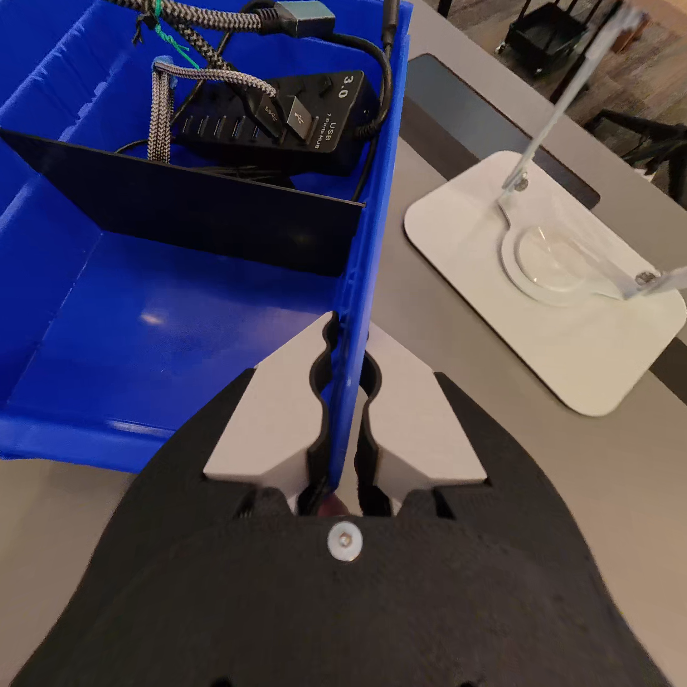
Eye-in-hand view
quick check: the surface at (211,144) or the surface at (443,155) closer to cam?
surface at (211,144)

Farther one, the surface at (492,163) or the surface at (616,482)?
surface at (492,163)

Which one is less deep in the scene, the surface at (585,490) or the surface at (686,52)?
surface at (585,490)

